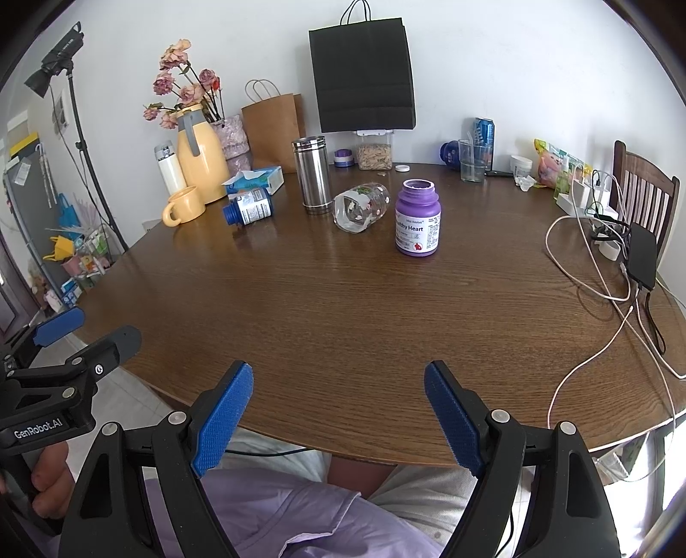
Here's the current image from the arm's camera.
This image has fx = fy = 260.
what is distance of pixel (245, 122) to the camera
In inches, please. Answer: 27.8 in
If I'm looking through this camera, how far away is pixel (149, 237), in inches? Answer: 23.2 in
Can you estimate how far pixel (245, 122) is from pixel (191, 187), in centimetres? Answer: 30.0 cm
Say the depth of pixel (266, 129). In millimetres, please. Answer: 699 mm
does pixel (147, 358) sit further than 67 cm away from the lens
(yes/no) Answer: no
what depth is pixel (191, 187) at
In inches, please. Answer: 24.4 in
